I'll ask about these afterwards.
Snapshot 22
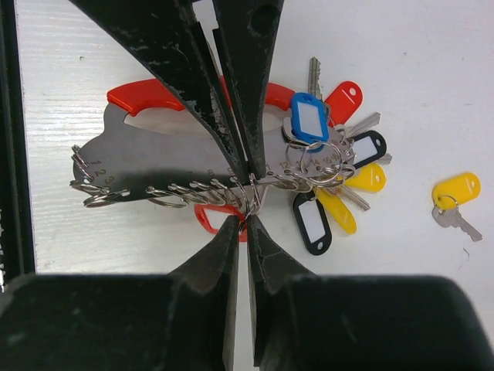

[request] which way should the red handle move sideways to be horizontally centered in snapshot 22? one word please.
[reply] right
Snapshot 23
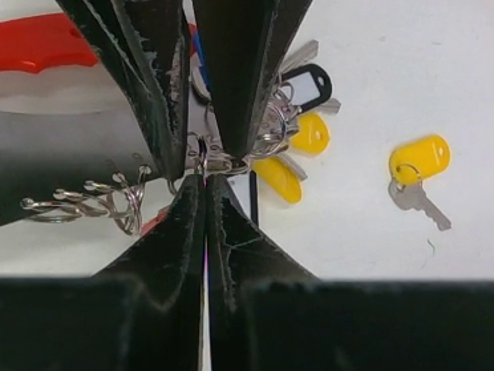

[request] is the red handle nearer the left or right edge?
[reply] left
